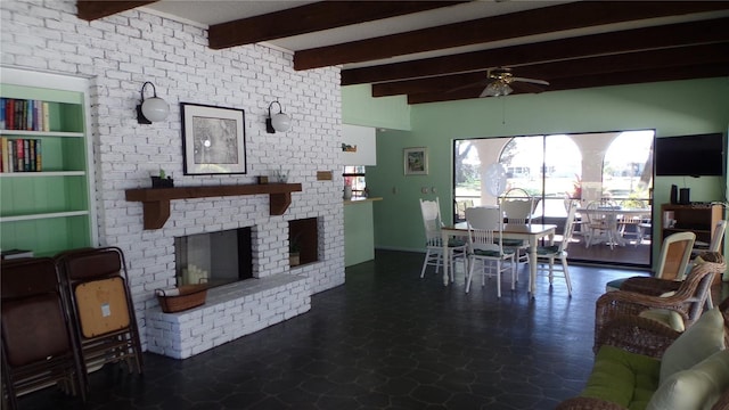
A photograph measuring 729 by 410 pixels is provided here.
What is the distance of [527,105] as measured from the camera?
25.0 feet

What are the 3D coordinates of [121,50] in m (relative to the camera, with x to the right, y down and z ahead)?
(-1.84, -1.17, 3.81)

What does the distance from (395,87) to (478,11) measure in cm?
333

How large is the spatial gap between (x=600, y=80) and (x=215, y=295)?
5.61 metres

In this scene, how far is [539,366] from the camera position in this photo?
3.62 meters

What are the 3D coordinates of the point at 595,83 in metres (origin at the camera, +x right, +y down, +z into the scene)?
(3.10, -1.63, 6.79)

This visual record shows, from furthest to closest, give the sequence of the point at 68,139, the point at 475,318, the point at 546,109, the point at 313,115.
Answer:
the point at 546,109 > the point at 313,115 > the point at 475,318 > the point at 68,139

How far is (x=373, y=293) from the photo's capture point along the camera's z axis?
19.0 ft

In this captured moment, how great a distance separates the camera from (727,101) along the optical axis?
6.37 metres

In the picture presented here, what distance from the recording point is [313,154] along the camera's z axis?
580 centimetres

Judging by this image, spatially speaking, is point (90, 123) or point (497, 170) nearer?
point (90, 123)

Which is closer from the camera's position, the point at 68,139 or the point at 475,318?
the point at 68,139

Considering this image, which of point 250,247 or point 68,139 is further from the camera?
point 250,247

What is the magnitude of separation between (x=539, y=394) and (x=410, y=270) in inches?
155

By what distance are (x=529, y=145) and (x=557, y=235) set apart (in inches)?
70.3

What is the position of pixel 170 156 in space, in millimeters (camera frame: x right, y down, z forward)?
(-1612, -402, 4188)

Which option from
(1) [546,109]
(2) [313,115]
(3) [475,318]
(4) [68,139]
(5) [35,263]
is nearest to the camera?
(5) [35,263]

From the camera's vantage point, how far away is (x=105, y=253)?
3.62m

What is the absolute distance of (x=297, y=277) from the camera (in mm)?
5117

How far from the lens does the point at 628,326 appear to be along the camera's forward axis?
8.87 feet

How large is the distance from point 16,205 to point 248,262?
2146 mm

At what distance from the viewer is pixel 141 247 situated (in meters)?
3.98

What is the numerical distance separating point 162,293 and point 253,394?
1232 mm
